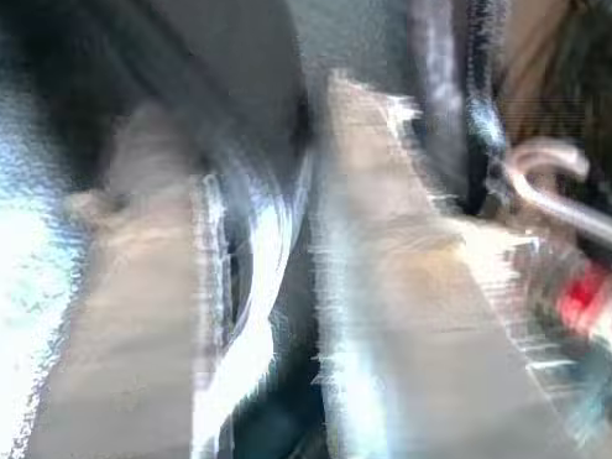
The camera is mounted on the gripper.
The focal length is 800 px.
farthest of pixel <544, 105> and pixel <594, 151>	pixel <594, 151>
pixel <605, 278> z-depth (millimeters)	802
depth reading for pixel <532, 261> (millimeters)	841
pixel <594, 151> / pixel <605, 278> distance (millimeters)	123
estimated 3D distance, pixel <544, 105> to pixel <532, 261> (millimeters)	201
